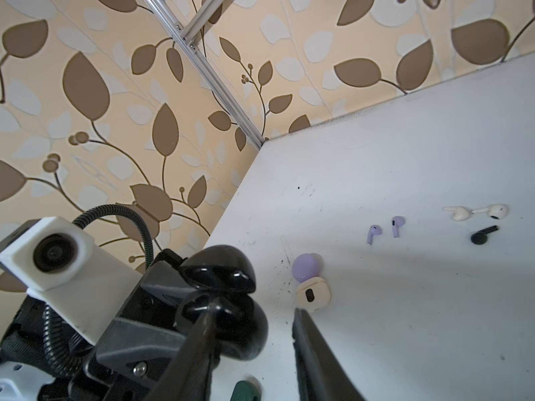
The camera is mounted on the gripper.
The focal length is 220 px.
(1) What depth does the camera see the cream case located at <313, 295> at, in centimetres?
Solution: 34.5
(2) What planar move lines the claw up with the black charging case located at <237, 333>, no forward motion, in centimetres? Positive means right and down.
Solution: [-0.6, 0.9]
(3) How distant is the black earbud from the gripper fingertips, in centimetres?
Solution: 33.2
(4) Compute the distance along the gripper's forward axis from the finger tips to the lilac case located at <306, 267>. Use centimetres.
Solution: 23.0
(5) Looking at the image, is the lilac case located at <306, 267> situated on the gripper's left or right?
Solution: right
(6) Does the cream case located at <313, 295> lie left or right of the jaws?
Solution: right
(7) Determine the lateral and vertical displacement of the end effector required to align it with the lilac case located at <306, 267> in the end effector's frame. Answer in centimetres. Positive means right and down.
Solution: [9.4, 19.2]
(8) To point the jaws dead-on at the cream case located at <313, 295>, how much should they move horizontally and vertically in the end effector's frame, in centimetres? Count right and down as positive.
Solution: [9.4, 19.8]
